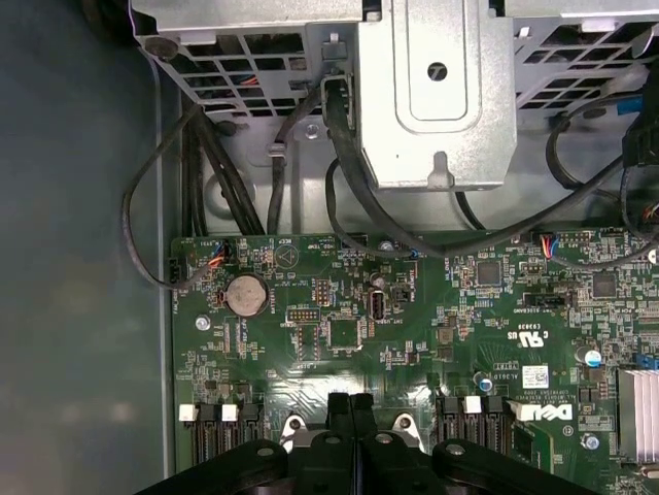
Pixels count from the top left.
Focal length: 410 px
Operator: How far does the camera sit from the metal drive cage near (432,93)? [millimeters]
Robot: Approximately 126 millimeters.
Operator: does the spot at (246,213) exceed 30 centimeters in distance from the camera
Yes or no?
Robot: No.
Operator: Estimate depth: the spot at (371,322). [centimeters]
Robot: Approximately 20.7 centimeters.
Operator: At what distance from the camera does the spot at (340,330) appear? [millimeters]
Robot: Approximately 208 millimeters.
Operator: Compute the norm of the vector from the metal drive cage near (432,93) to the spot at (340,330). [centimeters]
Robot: Approximately 12.3 centimeters.
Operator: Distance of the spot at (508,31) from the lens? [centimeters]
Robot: Approximately 12.6 centimeters.
